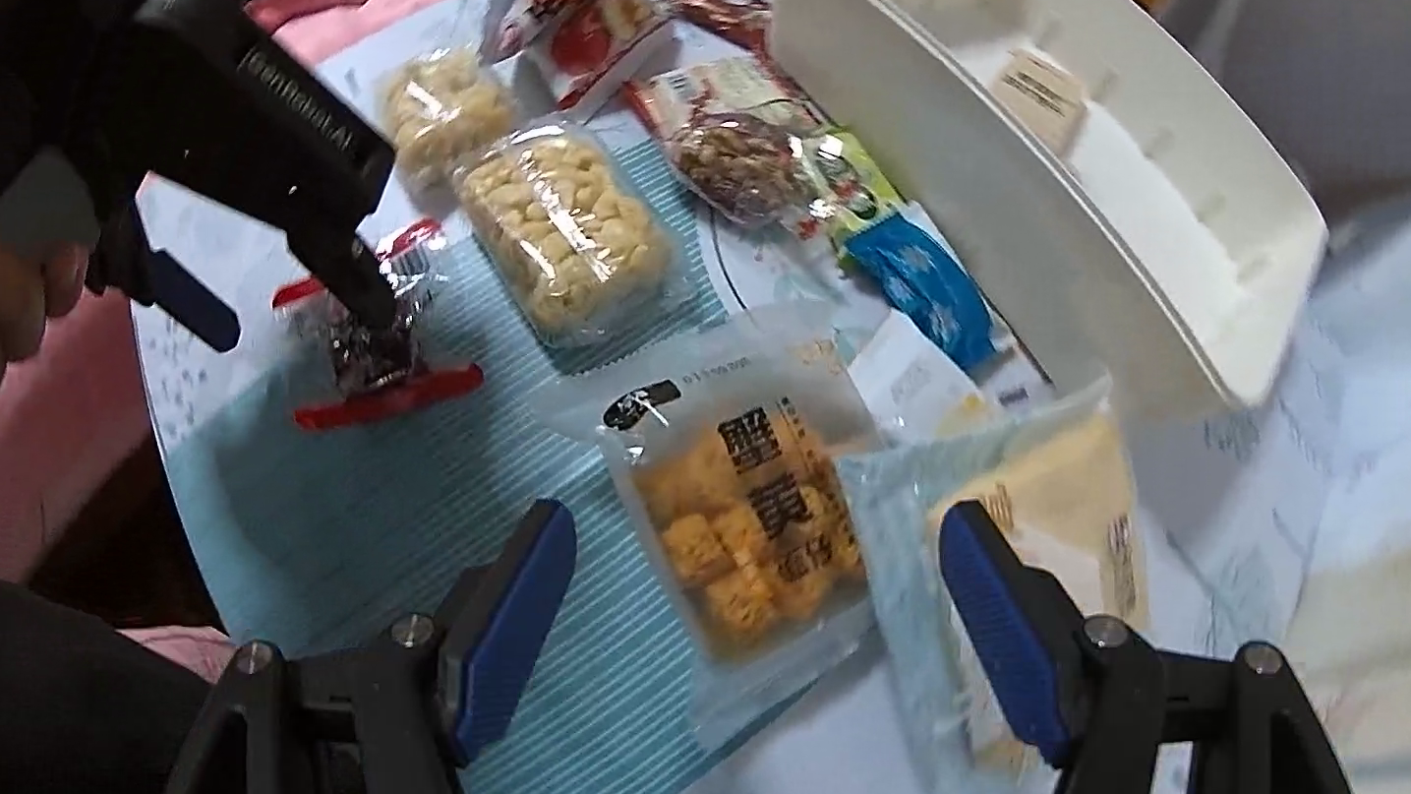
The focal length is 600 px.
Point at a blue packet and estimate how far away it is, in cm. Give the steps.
Position in the image: (913, 272)
Edge pixels: (869, 227), (994, 353)
Size in pixels = sqrt((994 - 869)^2 + (353 - 227)^2) = 177 px
Real size ≈ 7.9 cm
Depth = focal length * real size / size in pixels = 600 * 7.9 / 177 = 26.8 cm
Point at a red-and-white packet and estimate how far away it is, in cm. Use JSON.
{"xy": [579, 16], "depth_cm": 25.4}
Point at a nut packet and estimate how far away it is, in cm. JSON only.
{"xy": [746, 153], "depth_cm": 25.2}
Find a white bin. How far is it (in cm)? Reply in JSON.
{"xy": [1071, 134], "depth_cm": 34.6}
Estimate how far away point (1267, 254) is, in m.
0.298
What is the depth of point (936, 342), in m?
0.244
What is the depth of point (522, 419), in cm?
21.6
